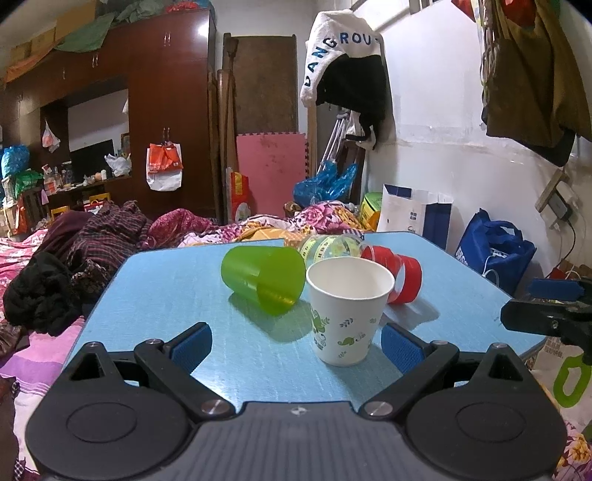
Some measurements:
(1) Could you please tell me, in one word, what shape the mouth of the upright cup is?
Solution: Round
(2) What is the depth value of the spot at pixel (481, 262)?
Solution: 61.8 centimeters.
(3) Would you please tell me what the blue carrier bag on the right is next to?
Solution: The blue carrier bag is next to the white and navy paper bag, by the wall.
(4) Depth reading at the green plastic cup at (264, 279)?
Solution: 27.9 centimeters.
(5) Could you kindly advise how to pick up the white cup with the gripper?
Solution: Grip its sides gently, without crushing it.
